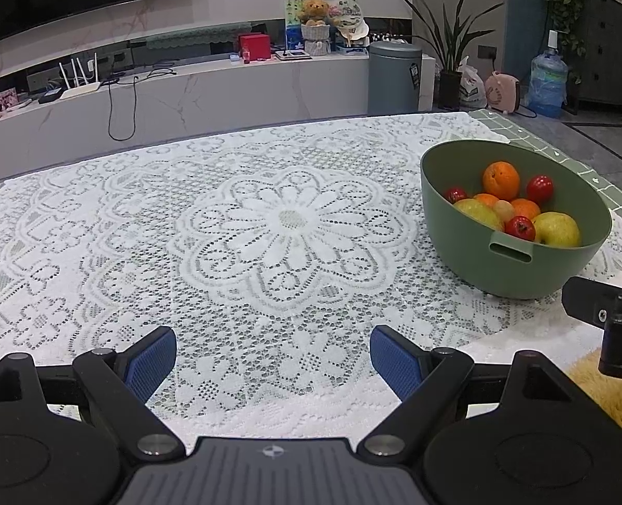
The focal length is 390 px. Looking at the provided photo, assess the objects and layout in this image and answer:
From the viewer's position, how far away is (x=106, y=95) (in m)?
1.448

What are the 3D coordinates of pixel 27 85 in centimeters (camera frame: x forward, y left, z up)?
(147.9, 146.4, 87.7)

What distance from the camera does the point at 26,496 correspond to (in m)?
0.038

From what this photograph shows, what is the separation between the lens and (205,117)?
5.454 feet

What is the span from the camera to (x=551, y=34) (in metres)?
1.859

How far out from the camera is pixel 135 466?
0.055 meters

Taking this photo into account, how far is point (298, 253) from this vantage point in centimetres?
36.7

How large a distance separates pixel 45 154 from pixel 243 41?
3.639ft

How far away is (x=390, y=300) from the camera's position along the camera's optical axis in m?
0.319

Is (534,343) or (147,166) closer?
(534,343)

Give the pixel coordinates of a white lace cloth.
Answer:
(270, 230)

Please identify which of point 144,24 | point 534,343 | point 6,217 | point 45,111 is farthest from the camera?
point 144,24

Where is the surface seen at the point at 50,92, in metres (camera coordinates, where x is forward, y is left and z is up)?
(1.455, 1.254, 0.783)

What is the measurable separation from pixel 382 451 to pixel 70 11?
201.3 cm

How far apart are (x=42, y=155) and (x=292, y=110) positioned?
4.086 ft

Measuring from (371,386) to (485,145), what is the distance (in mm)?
293

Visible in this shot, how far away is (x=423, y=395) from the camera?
81mm

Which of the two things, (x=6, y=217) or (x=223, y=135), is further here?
(x=223, y=135)
